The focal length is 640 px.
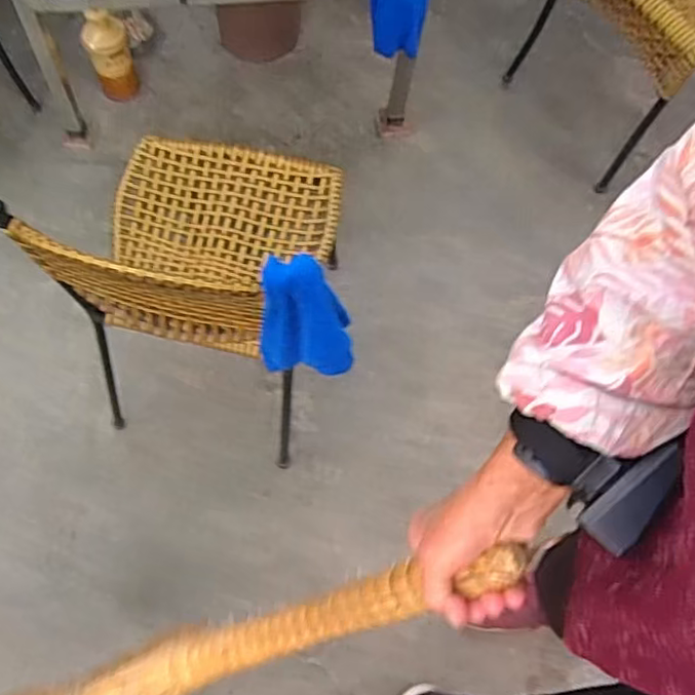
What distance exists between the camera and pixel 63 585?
3.276 ft

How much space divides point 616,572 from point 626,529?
0.146 feet

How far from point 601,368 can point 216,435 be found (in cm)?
89.6

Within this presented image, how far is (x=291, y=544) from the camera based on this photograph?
1068 millimetres

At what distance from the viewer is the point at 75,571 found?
3.318 feet

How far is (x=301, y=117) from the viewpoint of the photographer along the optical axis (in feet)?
4.837

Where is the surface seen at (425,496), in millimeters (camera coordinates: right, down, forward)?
(126, 261, 1130)

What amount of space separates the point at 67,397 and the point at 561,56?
4.293 ft

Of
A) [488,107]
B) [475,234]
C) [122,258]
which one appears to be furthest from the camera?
[488,107]

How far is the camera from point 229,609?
1.008 metres

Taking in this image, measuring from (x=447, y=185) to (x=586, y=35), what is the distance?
1.683 ft

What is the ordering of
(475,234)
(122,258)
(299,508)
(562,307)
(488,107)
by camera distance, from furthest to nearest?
(488,107), (475,234), (299,508), (122,258), (562,307)

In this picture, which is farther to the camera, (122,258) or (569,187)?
(569,187)

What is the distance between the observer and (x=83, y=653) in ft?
3.122

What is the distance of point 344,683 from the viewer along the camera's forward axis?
99.9 cm

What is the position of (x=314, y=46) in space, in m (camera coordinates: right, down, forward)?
(-0.090, -0.695, 1.545)

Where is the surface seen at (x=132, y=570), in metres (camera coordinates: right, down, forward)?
(-0.368, 0.381, 1.026)

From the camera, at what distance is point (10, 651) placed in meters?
0.945

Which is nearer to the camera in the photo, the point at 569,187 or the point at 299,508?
the point at 299,508

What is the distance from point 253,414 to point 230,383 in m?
0.074

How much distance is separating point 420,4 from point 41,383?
953 mm

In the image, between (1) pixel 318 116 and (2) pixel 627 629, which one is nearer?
(2) pixel 627 629

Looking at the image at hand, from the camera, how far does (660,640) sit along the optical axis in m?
0.351
